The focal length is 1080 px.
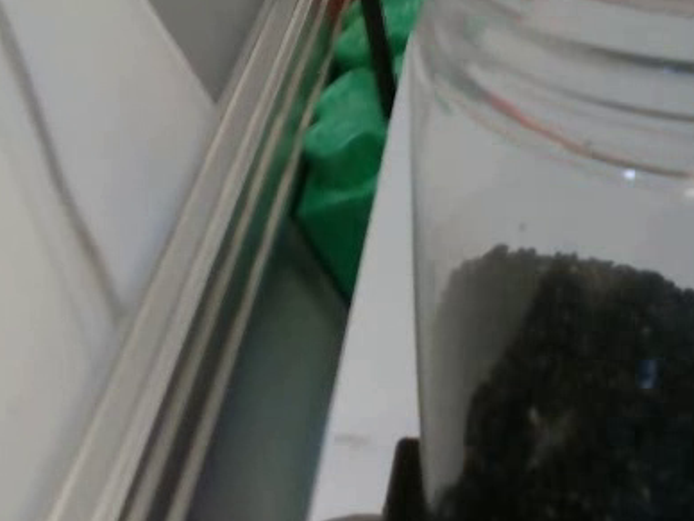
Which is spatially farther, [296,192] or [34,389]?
[296,192]

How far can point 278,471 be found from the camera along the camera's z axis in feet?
2.655

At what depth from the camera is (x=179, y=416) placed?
2.043ft

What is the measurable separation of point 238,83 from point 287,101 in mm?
46

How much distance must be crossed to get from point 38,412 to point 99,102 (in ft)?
0.805

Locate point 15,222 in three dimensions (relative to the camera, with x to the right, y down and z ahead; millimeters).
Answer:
(-204, -23, 676)

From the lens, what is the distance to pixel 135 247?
768 millimetres

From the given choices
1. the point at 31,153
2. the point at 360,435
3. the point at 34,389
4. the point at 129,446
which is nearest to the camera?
the point at 360,435

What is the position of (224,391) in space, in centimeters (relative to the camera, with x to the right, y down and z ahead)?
(-7.5, 8.1, 66.6)

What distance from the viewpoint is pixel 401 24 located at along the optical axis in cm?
96.8

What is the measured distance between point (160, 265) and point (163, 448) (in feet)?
0.565

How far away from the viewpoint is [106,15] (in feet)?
2.701

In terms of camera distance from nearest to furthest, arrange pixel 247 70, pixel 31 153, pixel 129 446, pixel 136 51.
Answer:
pixel 129 446, pixel 31 153, pixel 136 51, pixel 247 70

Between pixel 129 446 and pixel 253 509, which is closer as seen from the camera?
pixel 129 446

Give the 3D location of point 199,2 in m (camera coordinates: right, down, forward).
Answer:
(-0.128, -0.224, 0.959)

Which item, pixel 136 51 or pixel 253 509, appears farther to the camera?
pixel 136 51

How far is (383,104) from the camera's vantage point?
846 millimetres

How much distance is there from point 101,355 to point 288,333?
220 millimetres

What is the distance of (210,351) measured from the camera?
2.213ft

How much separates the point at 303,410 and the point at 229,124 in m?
0.238

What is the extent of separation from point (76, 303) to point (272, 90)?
282 millimetres

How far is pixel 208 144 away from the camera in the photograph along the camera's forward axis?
2.868 feet

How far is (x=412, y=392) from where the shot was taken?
0.510 metres
